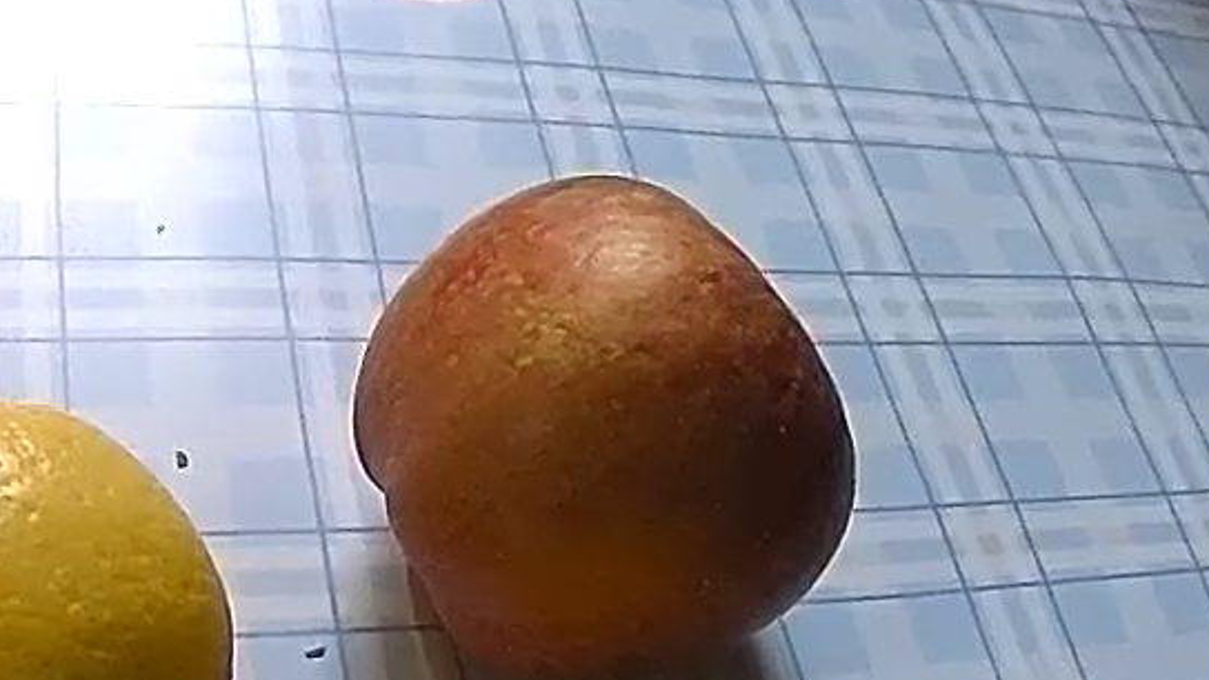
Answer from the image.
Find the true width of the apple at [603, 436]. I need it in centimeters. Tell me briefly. A gripper closing on the apple at [603, 436] needs an opening of about 5.5 cm.
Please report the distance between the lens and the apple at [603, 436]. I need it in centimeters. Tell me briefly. Along the camera's viewing axis, the apple at [603, 436] is 19.0 cm out.
